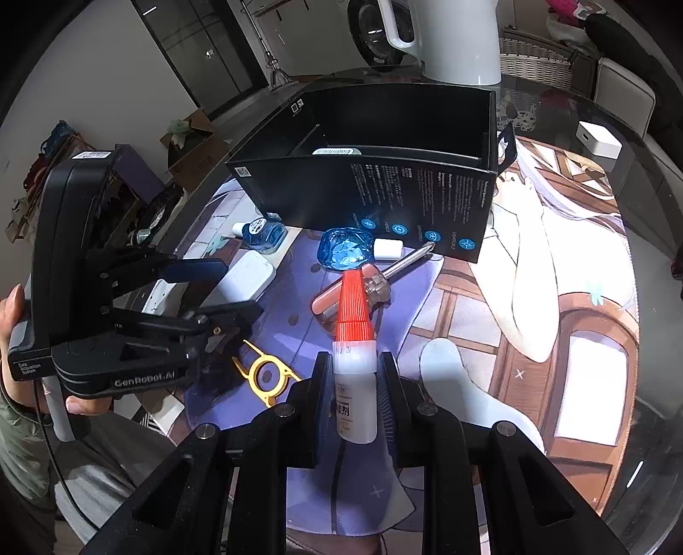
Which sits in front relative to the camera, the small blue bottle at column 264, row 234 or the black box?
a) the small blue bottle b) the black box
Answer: b
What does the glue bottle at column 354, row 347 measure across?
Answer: 0.8 in.
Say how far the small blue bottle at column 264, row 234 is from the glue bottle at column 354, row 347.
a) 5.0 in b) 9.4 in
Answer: a
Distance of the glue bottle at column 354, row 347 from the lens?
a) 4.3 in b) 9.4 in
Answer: a
